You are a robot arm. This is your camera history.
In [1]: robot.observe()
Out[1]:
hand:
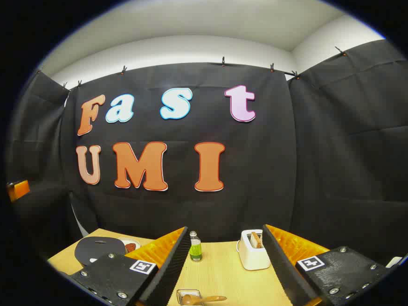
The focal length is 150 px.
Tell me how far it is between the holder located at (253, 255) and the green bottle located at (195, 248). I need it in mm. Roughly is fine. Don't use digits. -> two hundred sixty-six millimetres
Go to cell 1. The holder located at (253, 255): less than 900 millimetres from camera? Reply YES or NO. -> YES
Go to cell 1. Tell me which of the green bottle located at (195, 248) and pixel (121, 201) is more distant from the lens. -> pixel (121, 201)
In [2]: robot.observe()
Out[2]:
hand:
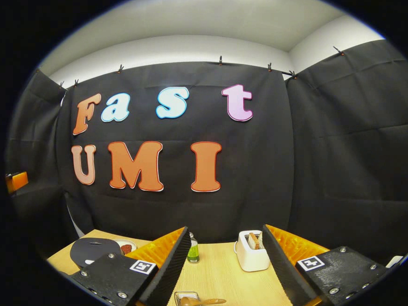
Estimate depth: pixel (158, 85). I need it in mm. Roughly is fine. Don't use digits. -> eight hundred fifty-two millimetres
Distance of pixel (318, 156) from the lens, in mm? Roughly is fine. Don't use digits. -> six hundred fifty millimetres
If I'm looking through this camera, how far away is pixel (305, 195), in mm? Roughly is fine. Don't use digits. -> six hundred eighty-eight millimetres
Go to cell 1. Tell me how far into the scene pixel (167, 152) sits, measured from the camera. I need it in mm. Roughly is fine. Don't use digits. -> eight hundred forty-three millimetres
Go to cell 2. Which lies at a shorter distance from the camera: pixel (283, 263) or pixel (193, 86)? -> pixel (283, 263)
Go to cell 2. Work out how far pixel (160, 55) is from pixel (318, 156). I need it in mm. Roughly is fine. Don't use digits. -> one thousand three hundred seventy-five millimetres
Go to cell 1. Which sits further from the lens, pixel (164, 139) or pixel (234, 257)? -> pixel (164, 139)
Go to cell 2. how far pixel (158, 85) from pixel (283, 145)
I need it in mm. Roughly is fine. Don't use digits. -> nine hundred sixteen millimetres
